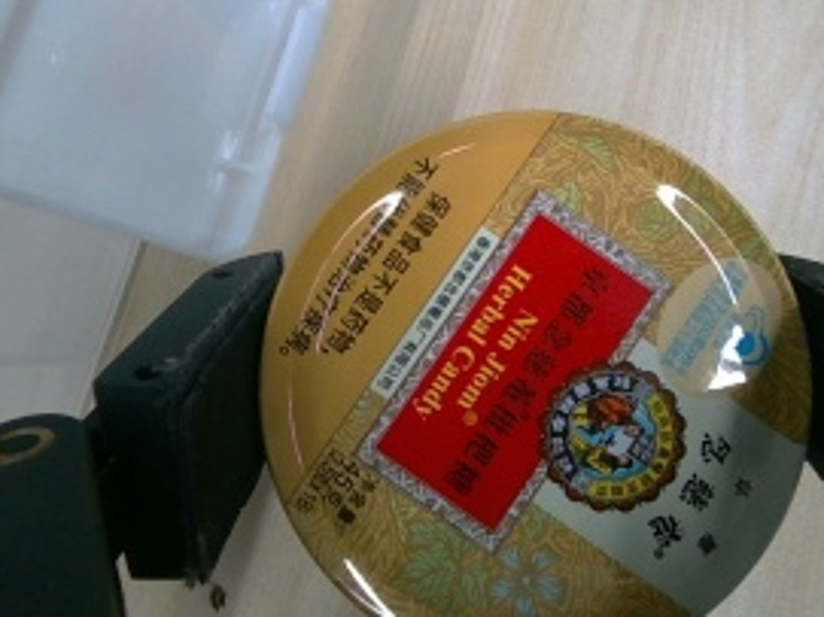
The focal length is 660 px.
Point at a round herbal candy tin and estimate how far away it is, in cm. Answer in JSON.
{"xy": [539, 360], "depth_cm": 7.9}
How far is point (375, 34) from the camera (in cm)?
16.9
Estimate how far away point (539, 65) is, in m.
0.170
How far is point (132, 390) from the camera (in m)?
0.065
